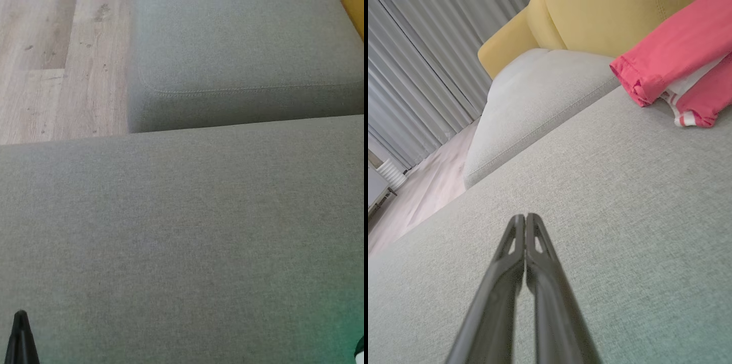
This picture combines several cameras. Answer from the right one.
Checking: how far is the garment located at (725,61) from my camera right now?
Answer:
It's about 22.9 cm away.
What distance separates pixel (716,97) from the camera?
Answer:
22.5 cm from the camera.
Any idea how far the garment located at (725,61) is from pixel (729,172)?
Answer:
~10.8 cm
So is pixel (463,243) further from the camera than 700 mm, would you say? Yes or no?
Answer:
no
